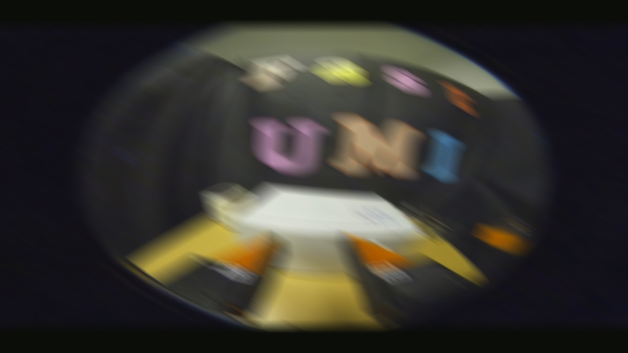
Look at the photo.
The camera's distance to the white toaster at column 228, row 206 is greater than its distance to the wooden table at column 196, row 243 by 5.5 inches.
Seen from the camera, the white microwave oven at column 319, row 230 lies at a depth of 10.6 inches.
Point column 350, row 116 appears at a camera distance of 23.8 inches.
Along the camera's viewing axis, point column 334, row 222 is 11.9 inches out.
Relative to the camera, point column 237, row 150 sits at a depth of 29.1 inches.
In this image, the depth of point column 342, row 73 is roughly 23.4 inches.
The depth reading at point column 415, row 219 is 25.6 inches.
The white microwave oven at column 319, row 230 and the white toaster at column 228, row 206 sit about 17.9 inches from each other.
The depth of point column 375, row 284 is 2.4 inches.
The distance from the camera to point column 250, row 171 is 29.9 inches.
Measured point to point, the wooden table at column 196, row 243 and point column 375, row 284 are 24.8 inches apart.
